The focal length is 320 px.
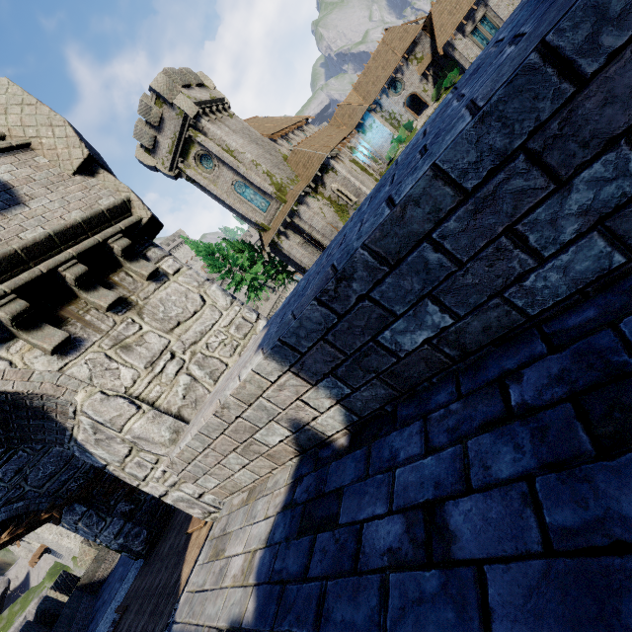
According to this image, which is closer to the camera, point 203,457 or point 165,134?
point 203,457

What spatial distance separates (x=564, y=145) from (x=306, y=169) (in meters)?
31.8

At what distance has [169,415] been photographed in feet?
15.2

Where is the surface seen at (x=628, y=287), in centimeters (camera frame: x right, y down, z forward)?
(137, -12, 138)

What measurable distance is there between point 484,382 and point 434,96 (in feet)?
151

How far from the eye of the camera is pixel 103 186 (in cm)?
603

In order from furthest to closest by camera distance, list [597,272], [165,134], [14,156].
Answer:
1. [165,134]
2. [14,156]
3. [597,272]

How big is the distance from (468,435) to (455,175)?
4.14ft

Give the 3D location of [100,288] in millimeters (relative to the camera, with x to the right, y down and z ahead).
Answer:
(-3550, -447, 5199)

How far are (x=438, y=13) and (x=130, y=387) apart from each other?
4560cm

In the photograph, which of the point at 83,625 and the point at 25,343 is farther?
the point at 83,625

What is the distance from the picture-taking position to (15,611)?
53.6 meters

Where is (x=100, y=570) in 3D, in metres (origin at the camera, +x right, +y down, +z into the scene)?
(-11.13, 13.11, 16.30)

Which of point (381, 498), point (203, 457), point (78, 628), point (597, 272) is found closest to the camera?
point (597, 272)

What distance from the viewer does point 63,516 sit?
9.25 m

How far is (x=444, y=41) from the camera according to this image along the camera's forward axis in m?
32.9

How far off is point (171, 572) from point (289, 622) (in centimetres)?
629

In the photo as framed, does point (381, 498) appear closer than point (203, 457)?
Yes

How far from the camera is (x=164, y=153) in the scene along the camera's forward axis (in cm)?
2877

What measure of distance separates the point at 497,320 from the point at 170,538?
1014 centimetres

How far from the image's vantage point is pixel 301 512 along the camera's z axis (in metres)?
2.62

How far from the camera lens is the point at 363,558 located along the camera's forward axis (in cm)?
174

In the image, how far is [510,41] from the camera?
125 cm
